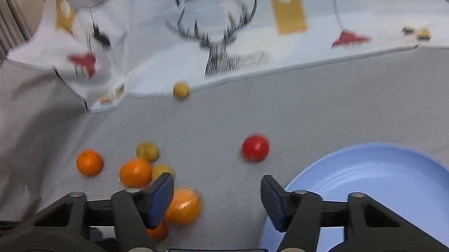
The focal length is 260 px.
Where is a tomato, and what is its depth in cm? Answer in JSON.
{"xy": [255, 148], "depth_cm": 28.7}
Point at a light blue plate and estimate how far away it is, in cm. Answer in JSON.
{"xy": [407, 181], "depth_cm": 20.1}
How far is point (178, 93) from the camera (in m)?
0.414
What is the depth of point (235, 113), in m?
0.369
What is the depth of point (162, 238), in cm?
24.9
